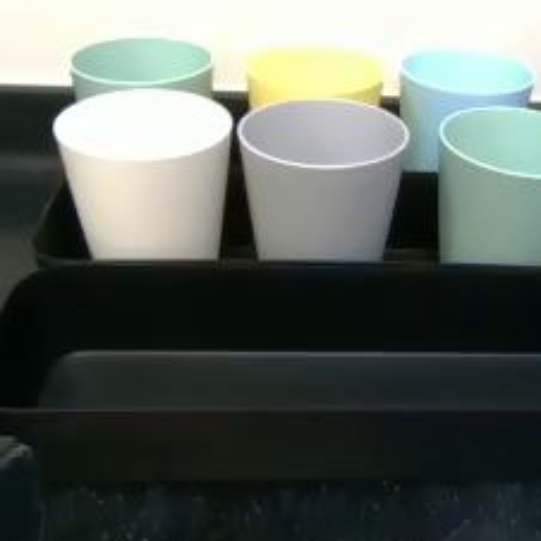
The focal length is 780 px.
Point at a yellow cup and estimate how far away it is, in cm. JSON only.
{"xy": [295, 73], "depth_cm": 47.6}
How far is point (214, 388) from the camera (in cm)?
33.9
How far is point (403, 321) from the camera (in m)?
0.36
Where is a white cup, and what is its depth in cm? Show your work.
Location: (173, 192)
Edge pixels: (68, 173), (226, 173)
Apparent size = 226 - 68 = 158 px
Physical size ≈ 6.9 cm
Depth = focal length × physical size / apparent size = 780 × 6.9 / 158 = 34.1 cm
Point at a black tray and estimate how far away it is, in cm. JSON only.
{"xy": [195, 372], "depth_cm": 34.7}
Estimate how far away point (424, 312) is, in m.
0.35
